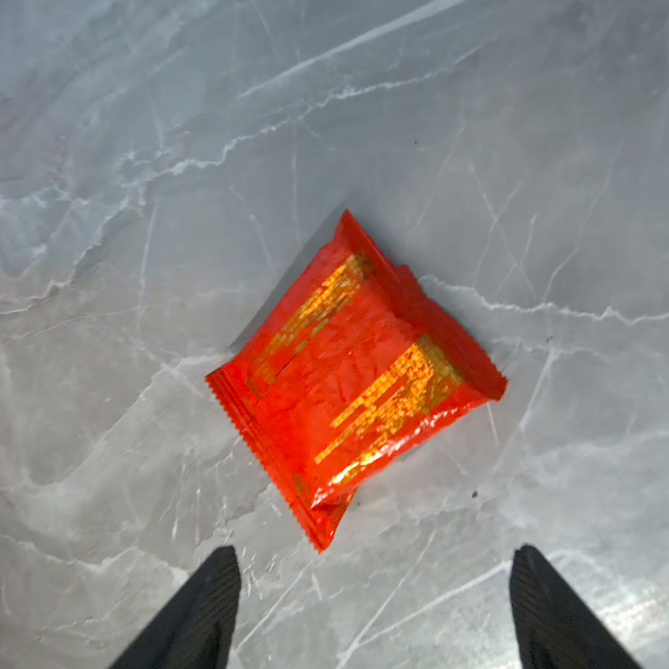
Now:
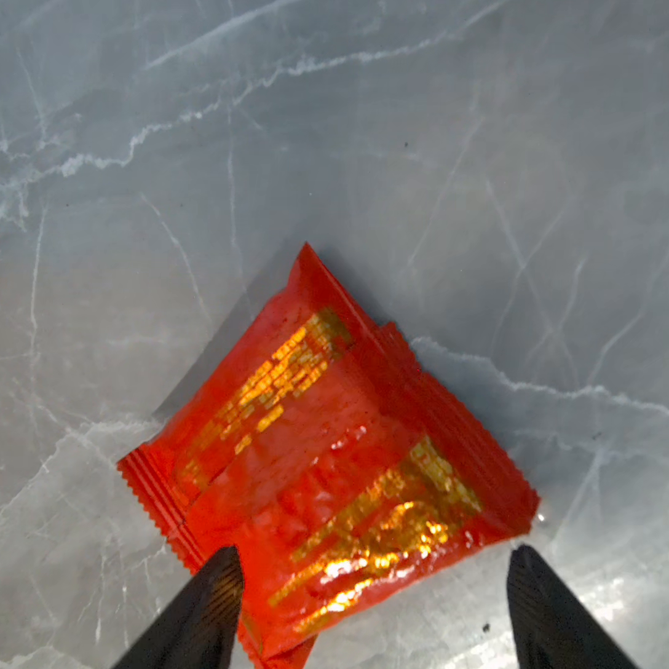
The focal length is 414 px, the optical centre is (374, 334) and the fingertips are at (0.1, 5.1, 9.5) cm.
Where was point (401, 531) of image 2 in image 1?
[410, 398]
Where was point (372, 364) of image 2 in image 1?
[390, 286]
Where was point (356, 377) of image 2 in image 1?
[379, 293]
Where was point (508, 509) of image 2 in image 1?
[486, 385]
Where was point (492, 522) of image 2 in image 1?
[474, 391]
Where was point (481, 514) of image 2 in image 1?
[466, 385]
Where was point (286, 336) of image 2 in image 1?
[332, 270]
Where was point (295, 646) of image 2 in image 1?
[333, 498]
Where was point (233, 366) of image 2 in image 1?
[294, 294]
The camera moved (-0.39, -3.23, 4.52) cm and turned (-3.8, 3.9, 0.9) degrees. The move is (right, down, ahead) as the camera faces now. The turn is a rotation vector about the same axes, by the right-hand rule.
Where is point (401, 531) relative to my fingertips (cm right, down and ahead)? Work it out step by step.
Match in image 1: (410, 398)
Lens distortion: small
With the camera's turn undone = (410, 398) rotated by (3.8, -3.9, -0.9) degrees = (382, 370)
Disparity in y = 370 − 531 = -161 px
Pixels from centre = 370 − 334 = 36 px
Depth = (focal length × move down − pixels from centre × move ahead) / disparity = (414 × (-3.23) − 36 × 4.52) / (-161) = (-1337.22 − 162.72) / (-161) = -1499.94 / (-161) = 9.3 cm
Right of the camera ≈ 0.6 cm
Down from the camera ≈ 4.1 cm
From the fingertips = (right, down, depth) − fingertips = (0.6, 4.1, 9.3) − (0.1, 5.1, 9.5) = (0.5, -1.0, -0.2) cm
Would the fingertips close on that exact spot? yes
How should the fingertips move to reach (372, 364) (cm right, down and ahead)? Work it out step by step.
Match in image 1: (390, 286)
Lens distortion: small
With the camera's turn undone = (390, 286) rotated by (3.8, -3.9, -0.9) degrees = (361, 258)
Disparity in y = 258 − 364 = -106 px
Pixels from centre = 258 − 334 = -76 px
Depth = (focal length × move down − pixels from centre × move ahead) / disparity = (414 × (-3.23) − (-76) × 4.52) / (-106) = (-1337.22 − (-343.52)) / (-106) = -993.7 / (-106) = 9.4 cm
Right of the camera = (x − centre x) × depth / focal length = (372 − 374) × 9.4 / 414 = 0.0 cm
Down from the camera = (y − centre y) × depth / focal length = (364 − 334) × 9.4 / 414 = 0.7 cm
From the fingertips = (right, down, depth) − fingertips = (0.0, 0.7, 9.4) − (0.1, 5.1, 9.5) = (-0.1, -4.4, -0.1) cm
Would the fingertips close on that exact spot? no
